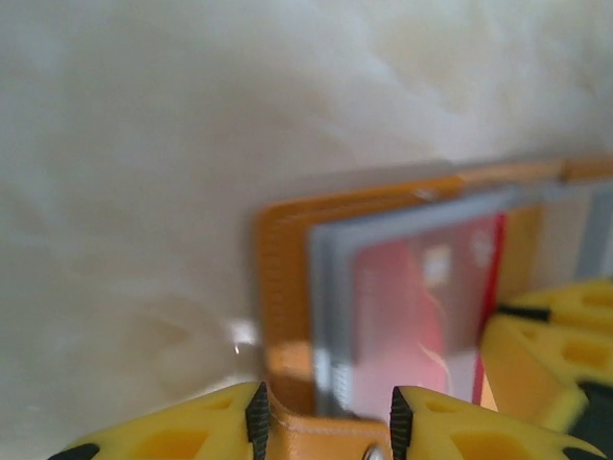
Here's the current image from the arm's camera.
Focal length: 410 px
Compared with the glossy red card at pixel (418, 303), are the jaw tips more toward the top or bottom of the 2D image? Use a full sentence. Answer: The jaw tips are nearer the bottom of the 2D image than the glossy red card at pixel (418, 303).
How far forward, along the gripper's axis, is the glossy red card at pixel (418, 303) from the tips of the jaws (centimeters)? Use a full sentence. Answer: Along the tool axis, the glossy red card at pixel (418, 303) sits beyond the tool tip by 2.5 cm.
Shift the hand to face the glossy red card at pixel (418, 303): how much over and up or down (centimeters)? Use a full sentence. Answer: The horizontal and vertical correction to target the glossy red card at pixel (418, 303) is 2.4 cm right and 1.1 cm up.
